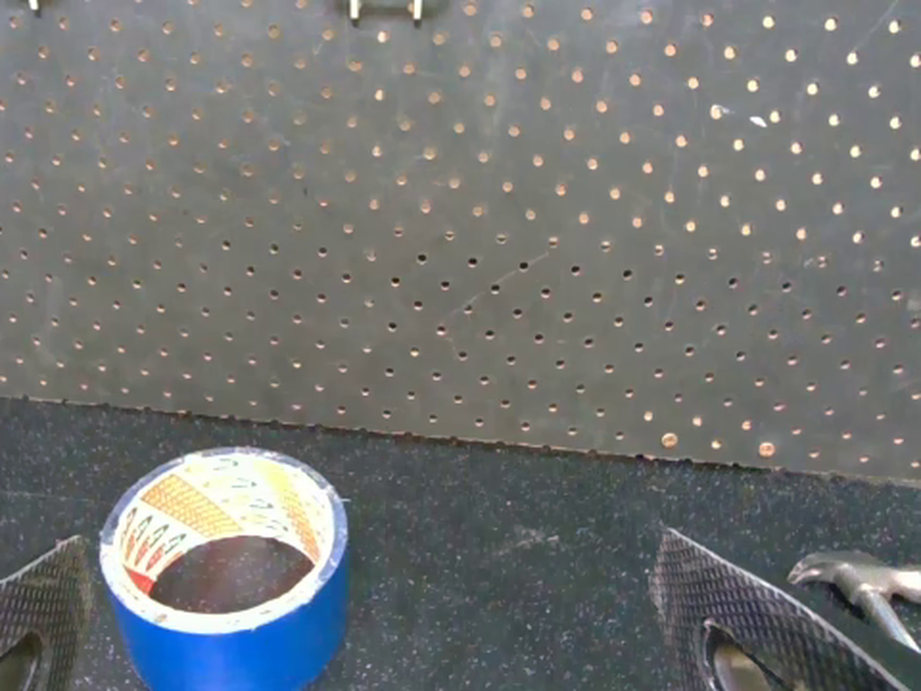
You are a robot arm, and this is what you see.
In gripper coordinates, the offset from the fingertips to the blue tape roll located at [227, 565] is 67 mm left, 143 mm down and 127 mm forward.
Seen from the hand camera, aiming at the hammer located at [866, 578] calls for a shift down.
The estimated depth of the hammer located at [866, 578] from the camera is 262 mm.
To reach the hammer located at [866, 578], the hand has to go right.
In the gripper's forward direction, the gap from the tips to the pegboard located at [396, 231] measures 232 mm.
To be in line with the pegboard located at [396, 231], the fingertips should slide 7 mm right.
